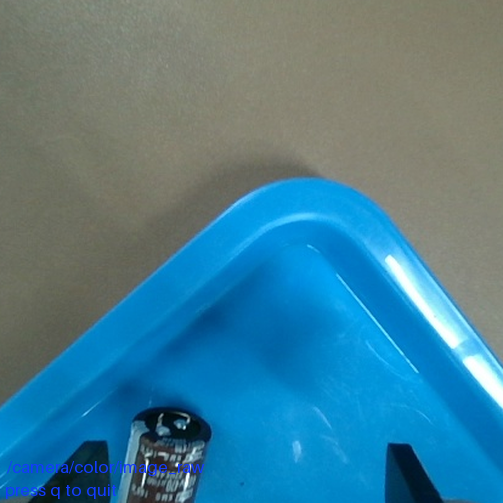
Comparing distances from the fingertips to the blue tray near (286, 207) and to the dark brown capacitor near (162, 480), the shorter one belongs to the dark brown capacitor.
